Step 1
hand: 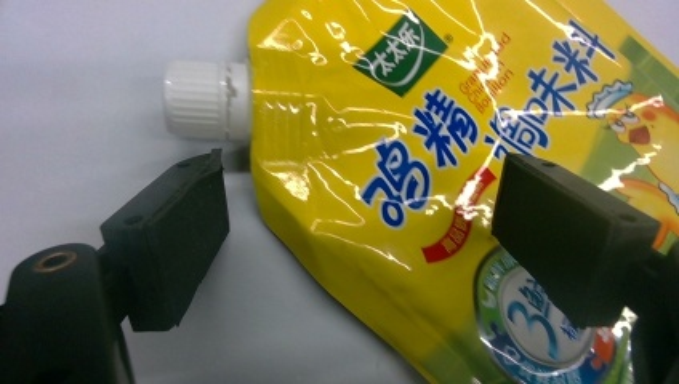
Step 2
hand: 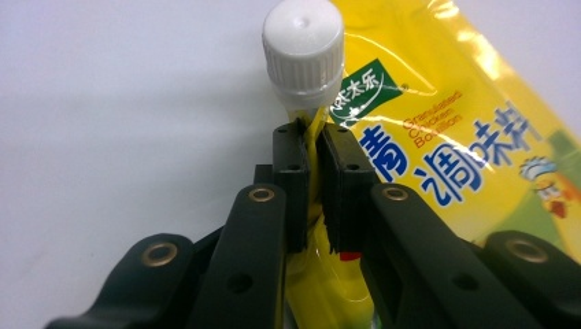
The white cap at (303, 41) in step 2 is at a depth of 8.0 cm.
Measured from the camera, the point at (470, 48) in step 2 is 14.1 cm away.
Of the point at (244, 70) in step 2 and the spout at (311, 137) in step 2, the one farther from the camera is the point at (244, 70) in step 2.
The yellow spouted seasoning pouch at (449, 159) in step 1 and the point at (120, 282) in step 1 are 9.0 cm apart.
